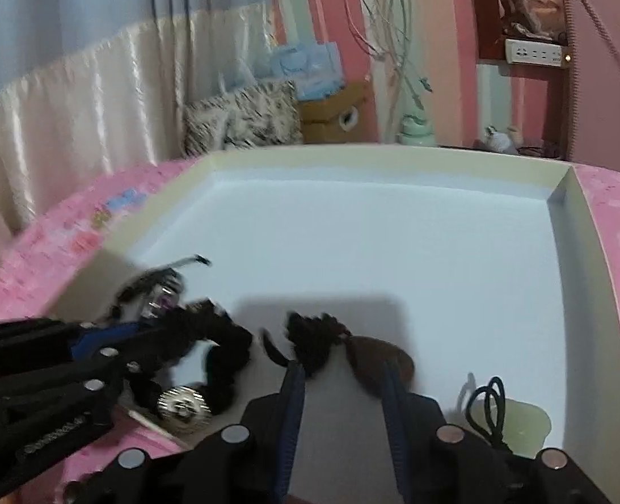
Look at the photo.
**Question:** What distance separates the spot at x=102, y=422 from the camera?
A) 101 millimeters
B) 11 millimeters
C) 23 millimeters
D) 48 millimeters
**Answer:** A)

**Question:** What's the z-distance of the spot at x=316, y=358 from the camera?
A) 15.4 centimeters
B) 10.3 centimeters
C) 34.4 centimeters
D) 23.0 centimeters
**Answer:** A)

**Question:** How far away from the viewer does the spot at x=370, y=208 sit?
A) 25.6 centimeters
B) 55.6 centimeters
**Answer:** A)

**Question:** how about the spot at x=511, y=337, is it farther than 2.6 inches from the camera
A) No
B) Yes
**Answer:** B)

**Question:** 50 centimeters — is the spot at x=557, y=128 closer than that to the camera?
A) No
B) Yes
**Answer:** A)

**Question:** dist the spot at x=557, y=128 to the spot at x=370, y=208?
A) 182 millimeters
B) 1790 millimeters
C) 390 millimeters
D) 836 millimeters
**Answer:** D)

